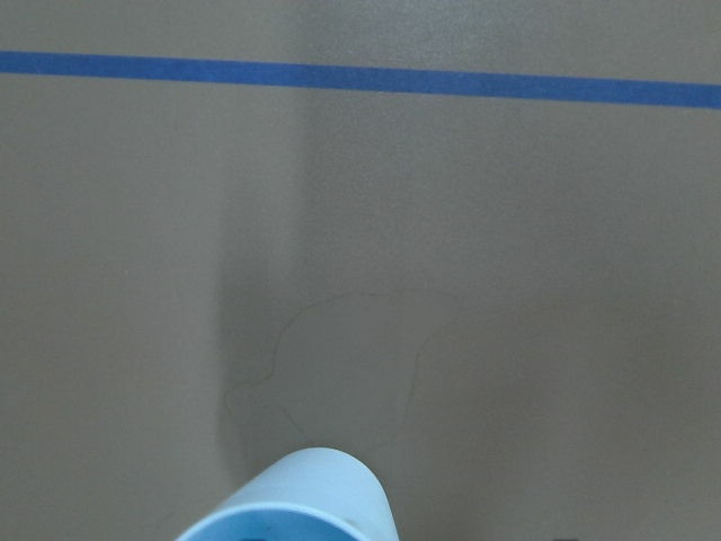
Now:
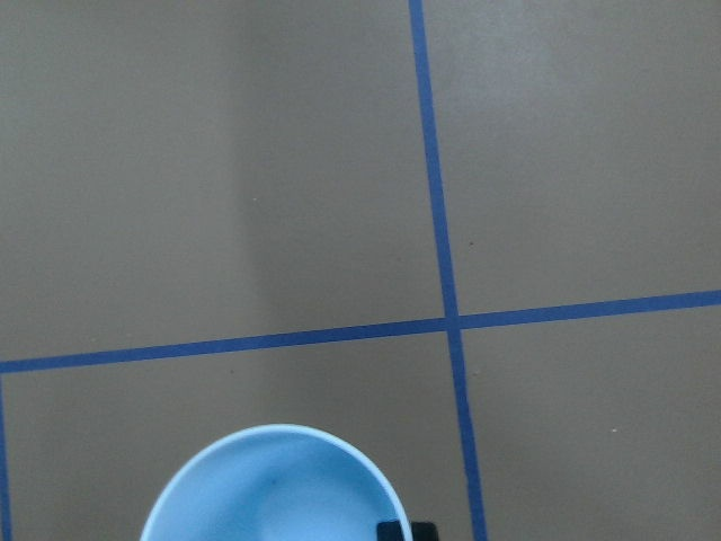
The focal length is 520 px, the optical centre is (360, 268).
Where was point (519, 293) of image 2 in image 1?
[38, 28]
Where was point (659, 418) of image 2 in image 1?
[192, 247]
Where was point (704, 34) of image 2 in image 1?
out of view
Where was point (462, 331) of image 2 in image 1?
out of view
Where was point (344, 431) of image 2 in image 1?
out of view
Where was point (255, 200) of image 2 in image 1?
out of view
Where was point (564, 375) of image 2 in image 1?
[73, 162]
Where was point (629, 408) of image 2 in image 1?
[153, 225]
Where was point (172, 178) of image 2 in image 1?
out of view
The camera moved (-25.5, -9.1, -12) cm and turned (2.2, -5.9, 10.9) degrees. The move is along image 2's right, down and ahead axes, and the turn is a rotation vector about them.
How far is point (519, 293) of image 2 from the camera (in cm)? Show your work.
Match in image 1: (38, 28)
Lens distortion: small
With the camera's turn undone = (38, 28) rotated by (-2.2, 5.9, -10.9) degrees = (77, 120)
Parallax in x = 77 - 519 = -442 px
Pixels from centre = 77 - 360 = -283 px
Depth = (focal length * move right - pixels from centre * move ahead) / parallax = (520 * (-25.5) - (-283) * (-12)) / (-442) = (-13260 - 3396) / (-442) = -16656 / (-442) = 37.7 cm
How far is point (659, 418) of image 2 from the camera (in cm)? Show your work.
Match in image 1: (192, 247)
Lens distortion: small
With the camera's turn undone = (192, 247) rotated by (-2.2, 5.9, -10.9) degrees = (250, 293)
Parallax in x = 250 - 659 = -409 px
Pixels from centre = 250 - 360 = -110 px
Depth = (focal length * move right - pixels from centre * move ahead) / parallax = (520 * (-25.5) - (-110) * (-12)) / (-409) = (-13260 - 1320) / (-409) = -14580 / (-409) = 35.6 cm
